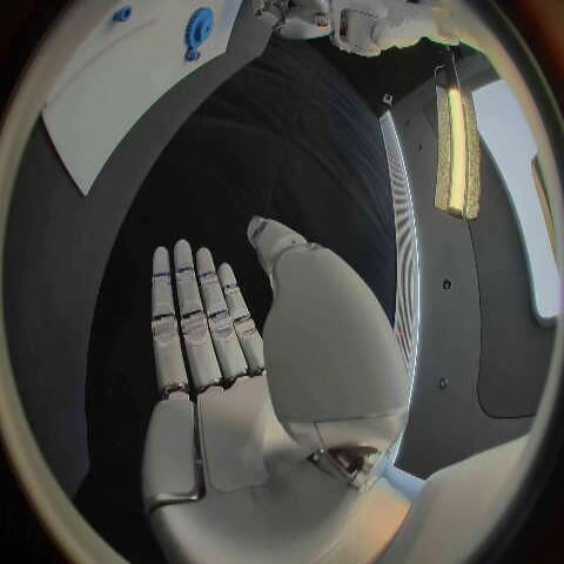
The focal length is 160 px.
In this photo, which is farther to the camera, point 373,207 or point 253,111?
point 373,207

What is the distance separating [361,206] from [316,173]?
398 millimetres

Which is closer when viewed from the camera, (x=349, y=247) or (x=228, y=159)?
(x=228, y=159)

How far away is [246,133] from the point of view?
660 mm

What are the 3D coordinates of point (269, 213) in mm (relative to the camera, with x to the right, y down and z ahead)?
(-37, -247, 684)

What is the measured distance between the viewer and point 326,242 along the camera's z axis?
0.801m

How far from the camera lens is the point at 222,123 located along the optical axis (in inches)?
24.11

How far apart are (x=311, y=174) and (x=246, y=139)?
0.387 meters

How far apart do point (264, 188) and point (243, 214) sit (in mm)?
154

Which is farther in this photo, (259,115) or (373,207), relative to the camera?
(373,207)

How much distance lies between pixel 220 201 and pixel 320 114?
96.7 centimetres

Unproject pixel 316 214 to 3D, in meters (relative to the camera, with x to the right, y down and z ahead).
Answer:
(0.203, -0.287, 0.796)

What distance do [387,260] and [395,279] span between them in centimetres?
17.5

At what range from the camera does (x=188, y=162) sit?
52.7 cm

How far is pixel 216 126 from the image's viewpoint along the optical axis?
600mm

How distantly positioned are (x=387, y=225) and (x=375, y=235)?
0.825ft

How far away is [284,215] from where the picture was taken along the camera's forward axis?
2.353 feet

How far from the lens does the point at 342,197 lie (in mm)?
897

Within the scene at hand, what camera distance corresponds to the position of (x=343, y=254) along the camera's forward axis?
859 millimetres

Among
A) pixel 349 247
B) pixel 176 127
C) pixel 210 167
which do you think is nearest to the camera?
pixel 176 127

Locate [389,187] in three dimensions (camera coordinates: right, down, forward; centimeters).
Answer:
(109.4, -74.9, 123.2)

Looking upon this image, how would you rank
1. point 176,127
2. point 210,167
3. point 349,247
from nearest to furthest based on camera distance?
point 176,127 < point 210,167 < point 349,247

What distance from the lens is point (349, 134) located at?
40.67 inches
